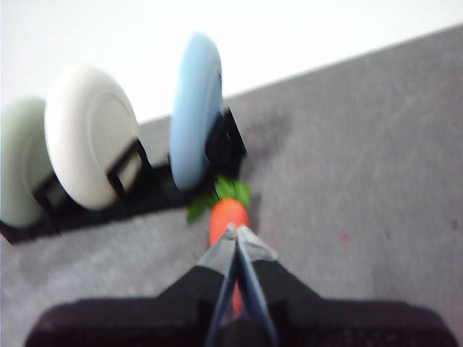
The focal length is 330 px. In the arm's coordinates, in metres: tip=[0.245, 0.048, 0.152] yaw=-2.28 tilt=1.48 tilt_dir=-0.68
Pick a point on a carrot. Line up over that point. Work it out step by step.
Carrot: at (228, 213)
Spot straight below the gripper: below the image
Gap right in the image ≈ -0.038 m
Gap up in the image ≈ 0.172 m
Image right, in the arm's axes = (cos(yaw), sin(yaw)) = (cos(-2.28), sin(-2.28)) = (-0.651, -0.759)
Image up, in the arm's axes = (-sin(yaw), cos(yaw)) = (0.759, -0.651)
Move = gap right × image right + gap up × image up = -0.038 × (-0.651, -0.759) + 0.172 × (0.759, -0.651) = (0.155, -0.083) m
New position = tip + move = (0.245, 0.048) + (0.155, -0.083) = (0.400, -0.035) m
Distance to move = √(0.155² + (-0.083)²) = 0.176 m
Lined up before the move (within 0.02 m)? 0.176 ≥ 0.02, so no
